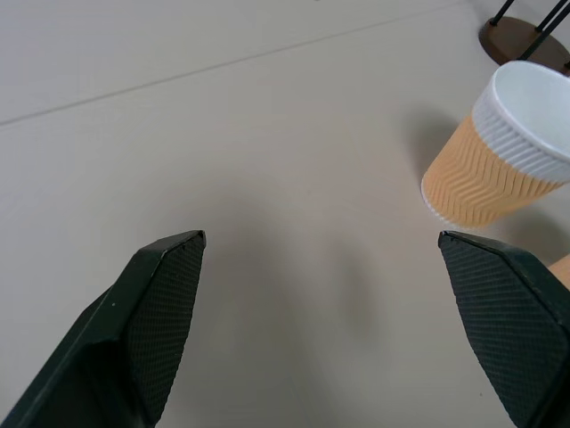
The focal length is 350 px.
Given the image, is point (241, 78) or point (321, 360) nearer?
point (321, 360)

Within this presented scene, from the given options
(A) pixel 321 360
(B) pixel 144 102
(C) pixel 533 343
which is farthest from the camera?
(B) pixel 144 102

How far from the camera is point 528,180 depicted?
184 millimetres

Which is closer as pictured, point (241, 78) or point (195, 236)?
point (195, 236)

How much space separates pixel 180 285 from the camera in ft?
0.272

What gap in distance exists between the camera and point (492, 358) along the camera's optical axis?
0.078 metres

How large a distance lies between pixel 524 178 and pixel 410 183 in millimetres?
80

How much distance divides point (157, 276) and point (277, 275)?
124 mm

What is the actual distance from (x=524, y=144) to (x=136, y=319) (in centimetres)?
18.9

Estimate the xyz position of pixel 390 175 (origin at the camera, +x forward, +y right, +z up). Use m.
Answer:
(0.257, 0.077, 0.029)

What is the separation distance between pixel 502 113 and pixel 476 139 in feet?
0.070

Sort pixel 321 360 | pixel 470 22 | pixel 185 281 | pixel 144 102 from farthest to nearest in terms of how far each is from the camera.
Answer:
1. pixel 470 22
2. pixel 144 102
3. pixel 321 360
4. pixel 185 281

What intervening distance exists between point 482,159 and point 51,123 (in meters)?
0.269

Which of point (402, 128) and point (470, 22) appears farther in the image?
point (470, 22)

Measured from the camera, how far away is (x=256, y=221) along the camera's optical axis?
8.20 inches

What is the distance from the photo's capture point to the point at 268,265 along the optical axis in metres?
0.193

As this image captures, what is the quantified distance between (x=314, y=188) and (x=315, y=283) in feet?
0.222

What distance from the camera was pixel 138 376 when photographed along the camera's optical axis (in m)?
0.063

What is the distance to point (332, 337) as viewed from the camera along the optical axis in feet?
0.584

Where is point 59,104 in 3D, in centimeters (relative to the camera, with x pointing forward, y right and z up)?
(24.1, -15.7, 7.7)

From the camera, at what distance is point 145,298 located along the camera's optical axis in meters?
0.065

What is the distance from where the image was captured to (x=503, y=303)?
74 millimetres

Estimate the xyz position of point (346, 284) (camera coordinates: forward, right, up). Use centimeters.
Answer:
(19.7, 3.4, -3.9)
